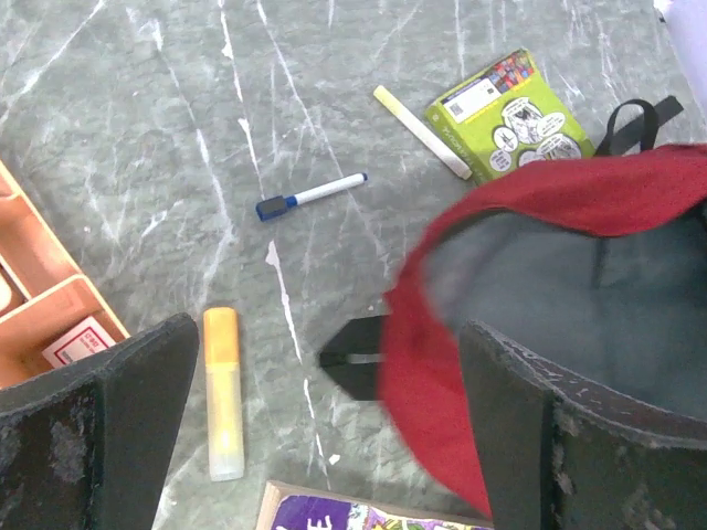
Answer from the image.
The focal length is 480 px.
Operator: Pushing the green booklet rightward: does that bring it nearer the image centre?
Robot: no
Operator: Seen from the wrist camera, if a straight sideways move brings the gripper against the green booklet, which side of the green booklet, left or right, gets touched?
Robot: left
